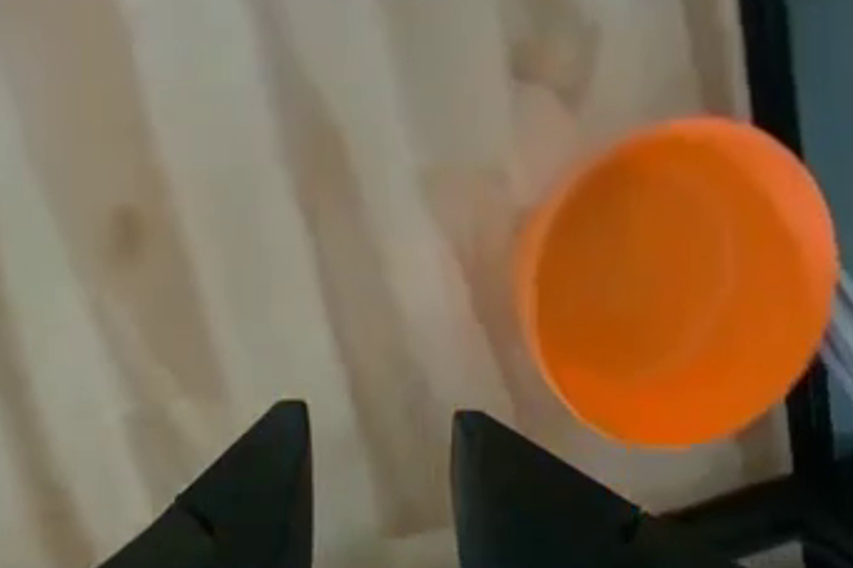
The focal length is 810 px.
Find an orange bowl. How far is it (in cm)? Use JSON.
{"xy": [674, 247], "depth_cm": 32.1}
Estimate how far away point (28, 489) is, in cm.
31.2
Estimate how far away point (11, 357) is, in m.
0.301
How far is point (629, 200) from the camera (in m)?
0.318
